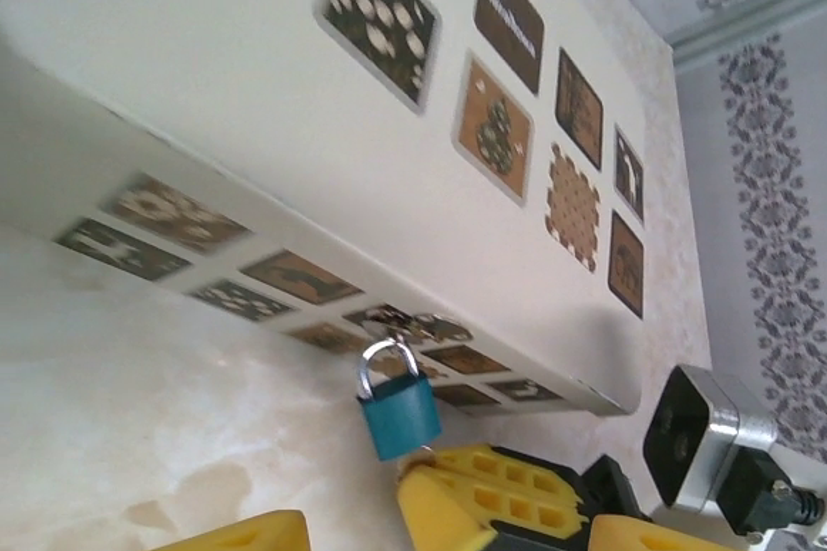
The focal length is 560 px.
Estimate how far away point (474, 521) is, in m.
0.18
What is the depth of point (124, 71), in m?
0.09
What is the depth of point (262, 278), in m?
0.16
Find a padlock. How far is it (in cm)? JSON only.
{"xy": [399, 407], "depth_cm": 18.2}
